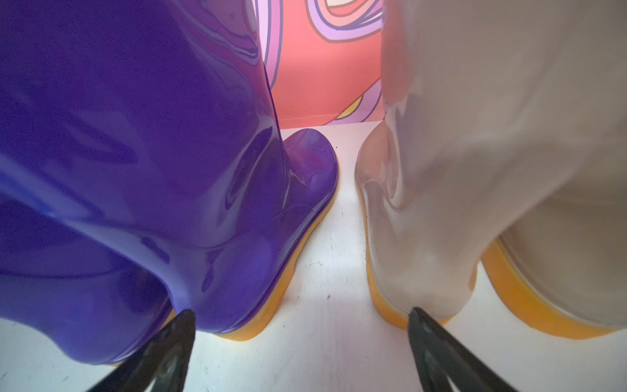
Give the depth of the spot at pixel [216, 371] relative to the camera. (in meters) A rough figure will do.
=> 0.16 meters.
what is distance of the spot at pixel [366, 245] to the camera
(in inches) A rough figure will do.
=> 8 inches.
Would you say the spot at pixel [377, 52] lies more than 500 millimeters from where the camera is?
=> No.
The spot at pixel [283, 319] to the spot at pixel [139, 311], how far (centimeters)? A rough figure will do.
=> 10 centimeters.
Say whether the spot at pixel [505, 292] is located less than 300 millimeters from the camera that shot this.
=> Yes.
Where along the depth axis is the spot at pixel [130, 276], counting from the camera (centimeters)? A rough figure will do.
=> 13 centimeters.
